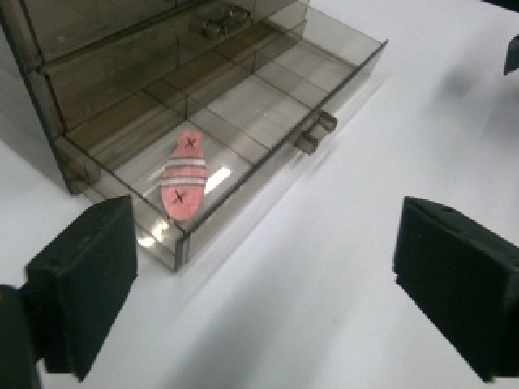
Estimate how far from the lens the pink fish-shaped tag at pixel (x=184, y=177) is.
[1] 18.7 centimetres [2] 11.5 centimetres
1
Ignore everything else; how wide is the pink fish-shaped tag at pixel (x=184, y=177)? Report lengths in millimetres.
23 millimetres
